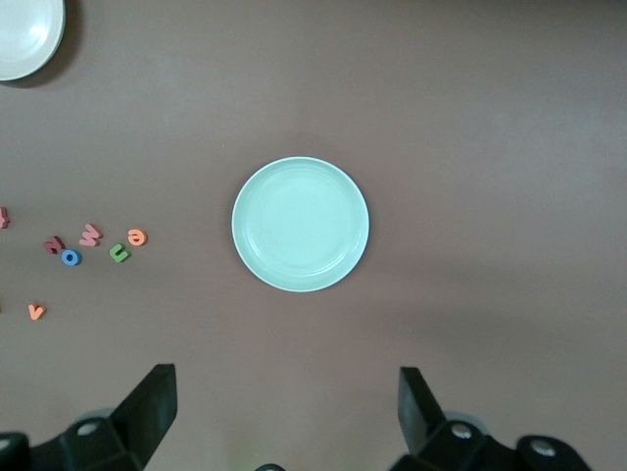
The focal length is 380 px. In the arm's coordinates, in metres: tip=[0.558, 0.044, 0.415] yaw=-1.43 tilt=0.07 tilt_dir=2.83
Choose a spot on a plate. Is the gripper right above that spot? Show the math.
Plate: at (301, 225)
Where the gripper would land: (313, 228)
Error right in the image: about -0.020 m
Error up in the image: about 0.005 m
Image right, in the arm's axes = (cos(yaw), sin(yaw)) = (cos(-1.43), sin(-1.43)) = (0.140, -0.990)
Image up, in the arm's axes = (-sin(yaw), cos(yaw)) = (0.990, 0.140)
Move = error right * image right + error up * image up = -0.020 * (0.140, -0.990) + 0.005 * (0.990, 0.140) = (0.002, 0.021) m
Goal = tip + move = (0.558, 0.044) + (0.002, 0.021) = (0.560, 0.065) m
Length of the move = sqrt(0.002^2 + 0.021^2) = 0.021 m
Lined up (within 0.02 m)? 0.021 >= 0.02, so no
